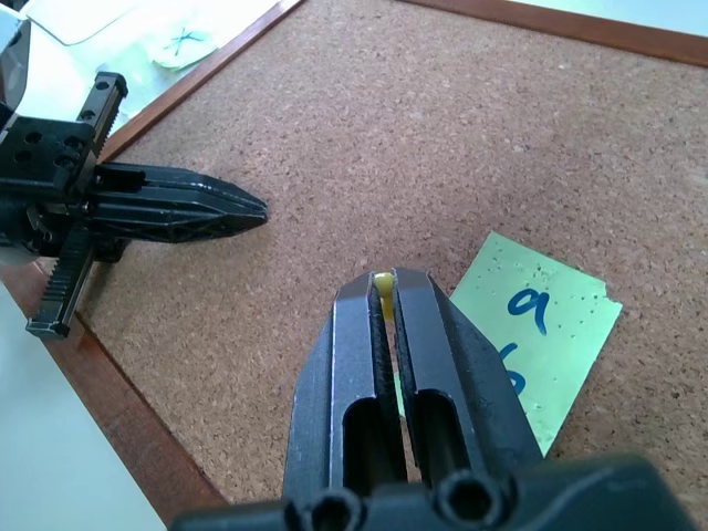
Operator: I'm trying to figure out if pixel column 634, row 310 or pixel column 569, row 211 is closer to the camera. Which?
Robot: pixel column 634, row 310
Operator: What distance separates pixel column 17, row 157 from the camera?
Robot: 17.5 centimetres
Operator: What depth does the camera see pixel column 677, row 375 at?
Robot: 13.6 centimetres
